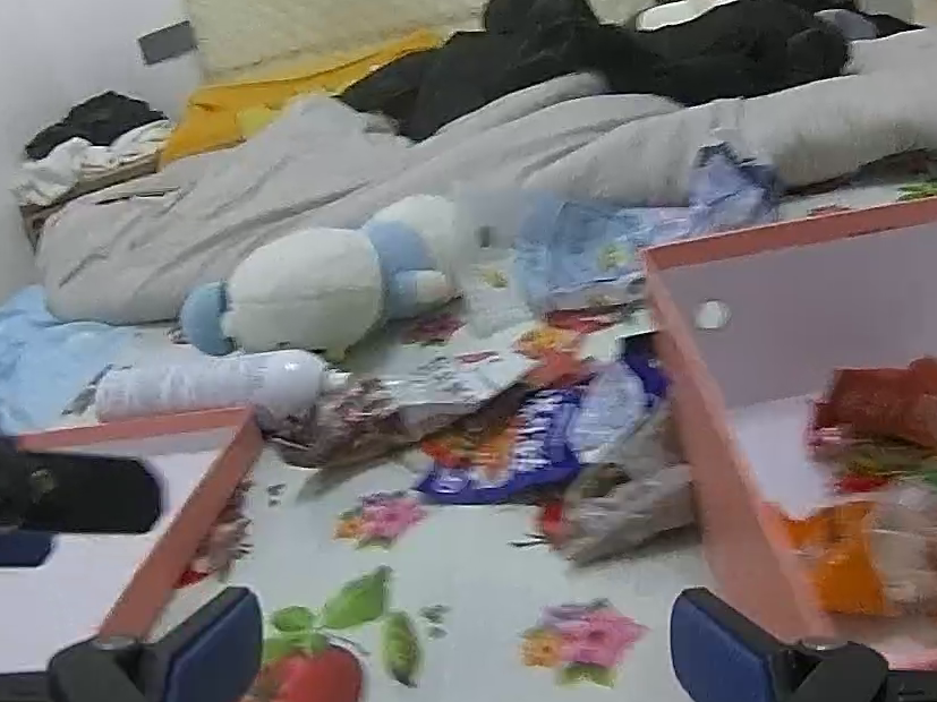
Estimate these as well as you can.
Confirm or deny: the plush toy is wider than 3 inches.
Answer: yes
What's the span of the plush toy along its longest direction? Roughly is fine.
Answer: About 10 inches.
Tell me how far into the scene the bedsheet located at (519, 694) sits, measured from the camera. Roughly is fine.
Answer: About 14 inches.
